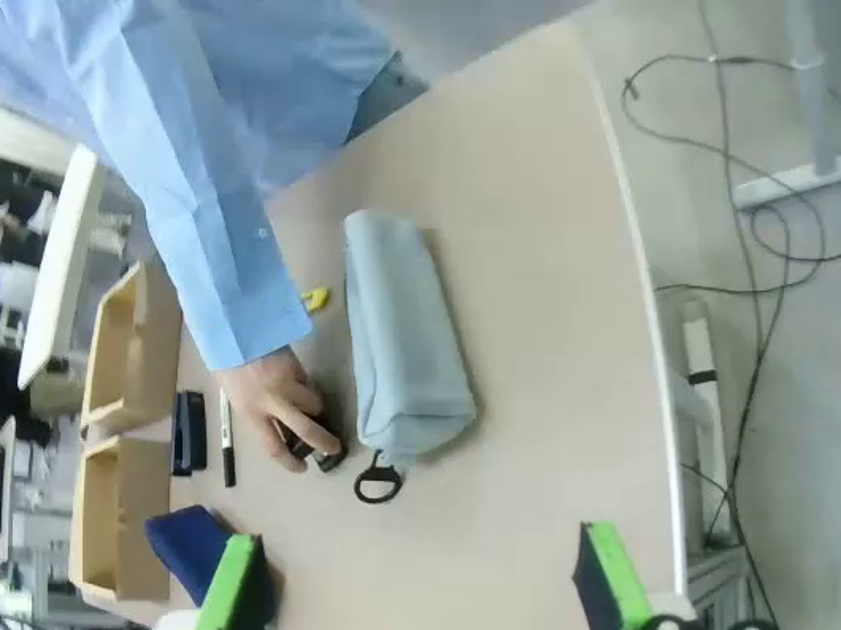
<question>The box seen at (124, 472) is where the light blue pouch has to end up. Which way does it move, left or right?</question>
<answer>left</answer>
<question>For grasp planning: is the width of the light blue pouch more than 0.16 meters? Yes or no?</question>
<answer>no</answer>
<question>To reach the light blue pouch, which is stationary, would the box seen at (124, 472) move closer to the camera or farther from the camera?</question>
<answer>closer</answer>
